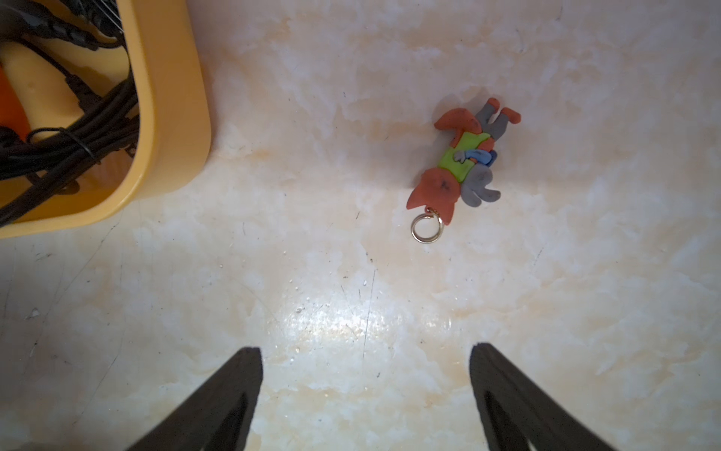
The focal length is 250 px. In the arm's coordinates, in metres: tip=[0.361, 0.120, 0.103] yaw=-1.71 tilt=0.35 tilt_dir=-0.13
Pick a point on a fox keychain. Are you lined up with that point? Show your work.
Fox keychain: at (462, 176)
Where the gripper would land: (363, 278)
Error right in the picture ≈ 0.061 m
Error up in the picture ≈ 0.071 m
Picture right, in the arm's axes = (cos(yaw), sin(yaw)) = (cos(-1.71), sin(-1.71)) = (-0.139, -0.990)
Picture up, in the arm's axes = (-sin(yaw), cos(yaw)) = (0.990, -0.139)
Move = error right × picture right + error up × picture up = 0.061 × (-0.139, -0.990) + 0.071 × (0.990, -0.139) = (0.062, -0.070) m
Target = tip + move = (0.361, 0.120) + (0.062, -0.070) = (0.423, 0.050) m
Length of the move = √(0.062² + (-0.070)²) = 0.094 m
Lined up (within 0.02 m)? 0.094 ≥ 0.02, so no
